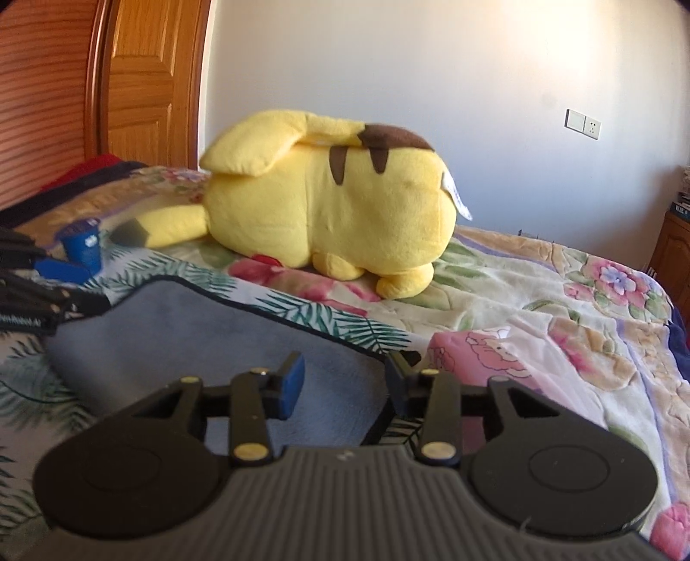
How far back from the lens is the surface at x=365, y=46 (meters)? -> Around 1.13 meters.
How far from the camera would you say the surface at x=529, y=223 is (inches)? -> Somewhere near 49 inches.
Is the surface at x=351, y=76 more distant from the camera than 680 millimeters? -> Yes.
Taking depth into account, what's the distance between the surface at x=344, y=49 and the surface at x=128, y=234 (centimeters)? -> It comes to 128 centimeters.
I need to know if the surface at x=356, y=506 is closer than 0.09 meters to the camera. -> Yes.
